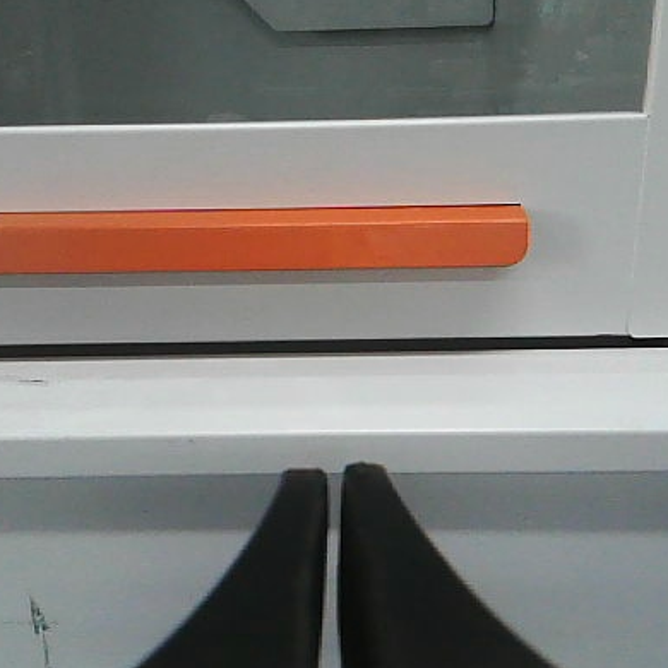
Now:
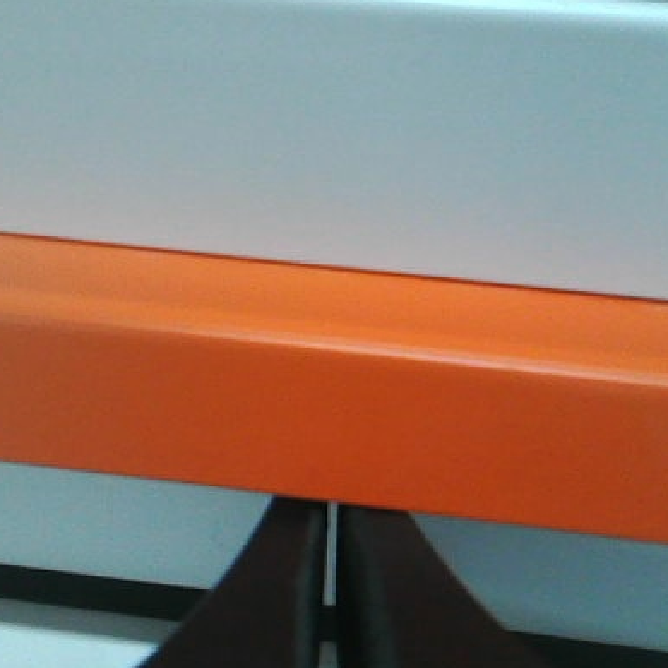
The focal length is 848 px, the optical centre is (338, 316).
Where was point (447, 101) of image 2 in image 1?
[273, 140]
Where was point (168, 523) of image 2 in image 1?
[189, 315]
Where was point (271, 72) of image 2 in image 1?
[216, 136]
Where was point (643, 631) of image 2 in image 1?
[375, 332]
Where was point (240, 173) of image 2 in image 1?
[209, 169]
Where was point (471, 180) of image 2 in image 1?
[284, 164]
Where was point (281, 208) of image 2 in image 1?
[223, 180]
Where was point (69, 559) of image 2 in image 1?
[148, 339]
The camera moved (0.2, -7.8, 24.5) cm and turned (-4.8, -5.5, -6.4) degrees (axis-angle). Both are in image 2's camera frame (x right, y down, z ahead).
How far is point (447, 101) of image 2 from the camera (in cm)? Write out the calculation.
Match in image 1: (273, 140)
Lens distortion: small
Corrected for the turn = (273, 140) rotated by (4.8, 5.5, 6.4) degrees = (378, 63)
Shift in x = 378 − 447 = -69 px
Pixels from centre = 378 − 338 = 40 px
Depth = (focal length × move right − pixels from centre × move ahead) ÷ shift = (848 × 0.2 − 40 × 24.5) ÷ (-69) = (169.6 − 980) ÷ (-69) = -810.4 ÷ (-69) = 11.7 cm
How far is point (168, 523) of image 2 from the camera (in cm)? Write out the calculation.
Match in image 1: (189, 315)
Lens distortion: small
Corrected for the turn = (189, 315) rotated by (4.8, 5.5, 6.4) degrees = (276, 232)
Shift in y = 232 − 523 = -291 px
Pixels from centre = 232 − 316 = -84 px
Depth = (focal length × move down − pixels from centre × move ahead) ÷ shift = (848 × (-7.8) − (-84) × 24.5) ÷ (-291) = (-6614.4 − (-2058)) ÷ (-291) = -4556.4 ÷ (-291) = 15.7 cm
